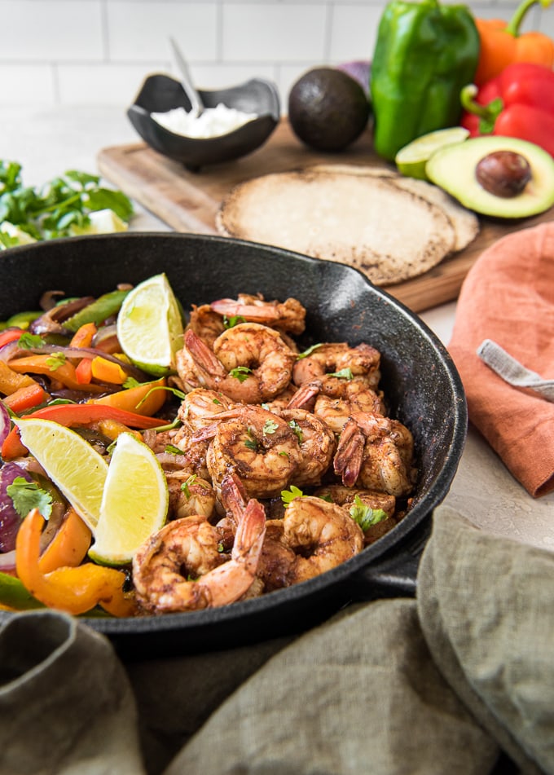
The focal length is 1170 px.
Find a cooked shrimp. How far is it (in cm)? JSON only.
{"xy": [200, 562], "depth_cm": 47.7}
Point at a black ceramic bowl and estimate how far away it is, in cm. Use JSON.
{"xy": [207, 147], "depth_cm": 81.1}
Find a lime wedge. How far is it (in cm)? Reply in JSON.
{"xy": [129, 503], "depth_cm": 50.9}
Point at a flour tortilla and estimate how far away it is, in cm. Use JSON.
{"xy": [341, 221], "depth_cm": 76.9}
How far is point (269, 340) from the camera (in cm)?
59.6
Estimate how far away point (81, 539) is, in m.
0.51
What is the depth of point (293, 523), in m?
0.49
